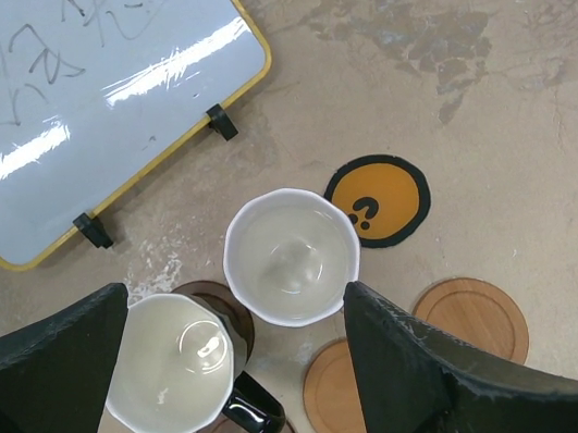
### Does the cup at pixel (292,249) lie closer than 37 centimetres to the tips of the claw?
Yes

